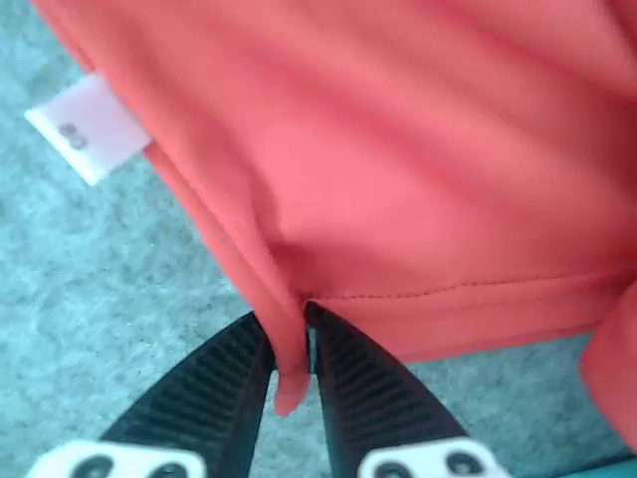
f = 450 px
Camera distance of the surface at (171, 386) (millimeters)? No need to be exact. Answer in JSON.
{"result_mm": 93}
Need depth of the surface at (185, 275) from the camera. In millimeters, please. No need to be exact. Answer in JSON.
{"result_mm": 117}
Depth estimate for the surface at (554, 173), please. In millimeters, please. No need to be exact. Answer in JSON.
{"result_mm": 100}
What distance is the surface at (489, 142) from the camera at (millimeters)? No need to be exact. Answer in JSON.
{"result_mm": 96}
The surface at (379, 53) and the surface at (581, 336): which of them is farther from the lens? Answer in JSON.
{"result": "surface at (581, 336)"}
Work out how far the surface at (545, 240) is from the camera's viewpoint. In millimeters, please. No need to be exact. Answer in JSON.
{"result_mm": 108}
